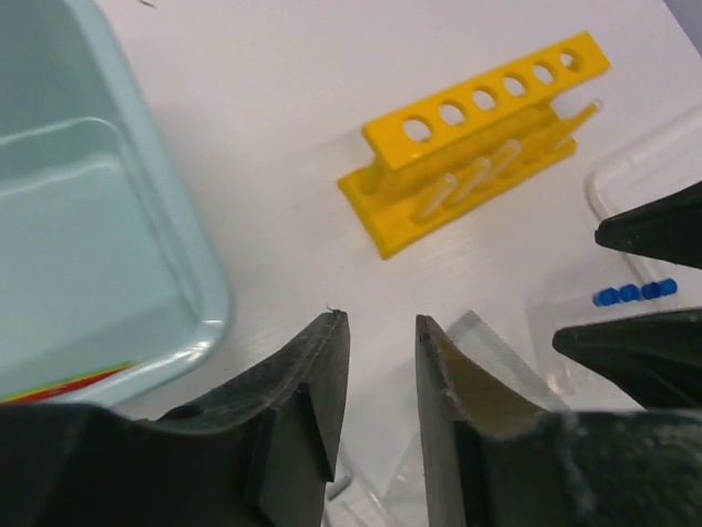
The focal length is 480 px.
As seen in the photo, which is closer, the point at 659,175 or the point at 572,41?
the point at 572,41

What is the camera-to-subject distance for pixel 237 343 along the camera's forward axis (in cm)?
35.5

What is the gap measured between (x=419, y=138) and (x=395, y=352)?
167 millimetres

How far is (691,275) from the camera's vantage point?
1.466 feet

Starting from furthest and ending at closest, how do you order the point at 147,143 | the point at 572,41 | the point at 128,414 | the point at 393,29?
the point at 393,29
the point at 572,41
the point at 128,414
the point at 147,143

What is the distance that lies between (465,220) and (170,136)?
253mm

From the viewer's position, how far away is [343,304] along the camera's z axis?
377mm

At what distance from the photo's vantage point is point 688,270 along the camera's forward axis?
448 mm

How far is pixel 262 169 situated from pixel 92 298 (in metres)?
0.155

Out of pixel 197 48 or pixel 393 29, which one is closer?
pixel 197 48

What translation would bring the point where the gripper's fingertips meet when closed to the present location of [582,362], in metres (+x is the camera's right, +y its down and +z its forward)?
(0.089, 0.024, 0.043)

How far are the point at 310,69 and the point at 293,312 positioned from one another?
22.0 centimetres

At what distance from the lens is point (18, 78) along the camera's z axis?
0.943 ft

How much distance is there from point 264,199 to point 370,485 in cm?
23.3

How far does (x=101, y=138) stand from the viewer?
1.154 ft

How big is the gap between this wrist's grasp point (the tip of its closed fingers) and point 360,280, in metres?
0.236

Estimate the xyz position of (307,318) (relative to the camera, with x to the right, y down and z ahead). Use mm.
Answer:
(-32, 42, 369)

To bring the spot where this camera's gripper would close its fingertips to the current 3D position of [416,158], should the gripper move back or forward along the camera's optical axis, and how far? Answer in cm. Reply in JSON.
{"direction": "forward", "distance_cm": 17.3}

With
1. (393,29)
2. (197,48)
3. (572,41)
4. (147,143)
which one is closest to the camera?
(147,143)

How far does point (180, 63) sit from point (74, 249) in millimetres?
176

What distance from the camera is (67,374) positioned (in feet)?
1.074

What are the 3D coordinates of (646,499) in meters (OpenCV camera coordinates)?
(0.018, 0.015, 0.028)

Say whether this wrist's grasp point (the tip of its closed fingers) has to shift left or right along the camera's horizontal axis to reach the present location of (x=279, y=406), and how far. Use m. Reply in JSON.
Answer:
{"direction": "left", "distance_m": 0.021}

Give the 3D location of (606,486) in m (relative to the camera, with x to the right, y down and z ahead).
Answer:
(0.016, 0.014, 0.028)

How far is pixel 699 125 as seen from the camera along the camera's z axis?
0.505m

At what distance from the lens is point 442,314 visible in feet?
1.279

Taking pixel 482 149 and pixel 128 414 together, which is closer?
pixel 128 414
